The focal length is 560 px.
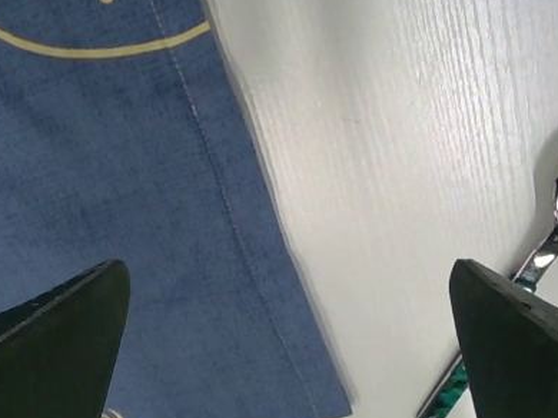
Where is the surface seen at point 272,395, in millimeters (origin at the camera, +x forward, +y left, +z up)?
(324, 3, -107)

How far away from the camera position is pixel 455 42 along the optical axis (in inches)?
9.04

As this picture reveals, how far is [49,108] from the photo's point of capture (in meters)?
0.253

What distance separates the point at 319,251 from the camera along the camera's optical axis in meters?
0.282

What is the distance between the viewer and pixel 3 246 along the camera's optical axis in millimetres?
288

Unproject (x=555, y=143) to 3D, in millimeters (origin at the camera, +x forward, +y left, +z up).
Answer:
(247, -125, 30)

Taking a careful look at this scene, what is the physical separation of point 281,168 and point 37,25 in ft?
0.397

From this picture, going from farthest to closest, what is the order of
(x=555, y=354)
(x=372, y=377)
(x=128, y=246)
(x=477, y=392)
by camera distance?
(x=372, y=377) → (x=128, y=246) → (x=477, y=392) → (x=555, y=354)

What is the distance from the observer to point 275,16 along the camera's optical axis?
23.0 centimetres

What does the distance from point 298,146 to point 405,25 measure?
7.1cm

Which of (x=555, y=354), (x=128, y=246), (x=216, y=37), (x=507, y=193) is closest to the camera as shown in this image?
(x=555, y=354)

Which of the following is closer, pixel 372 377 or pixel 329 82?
pixel 329 82

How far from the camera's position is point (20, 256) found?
29.1 cm

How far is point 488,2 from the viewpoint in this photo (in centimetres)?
22.1

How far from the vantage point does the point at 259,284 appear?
0.288 metres

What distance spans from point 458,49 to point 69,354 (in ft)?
0.630

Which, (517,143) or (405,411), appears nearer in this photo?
(517,143)

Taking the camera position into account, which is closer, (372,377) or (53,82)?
(53,82)

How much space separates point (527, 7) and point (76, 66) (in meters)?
0.191

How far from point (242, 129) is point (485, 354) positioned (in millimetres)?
158

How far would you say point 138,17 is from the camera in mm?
232

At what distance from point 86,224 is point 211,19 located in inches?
4.66

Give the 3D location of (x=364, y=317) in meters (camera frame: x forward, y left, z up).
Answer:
(0.299, -0.045, -0.057)
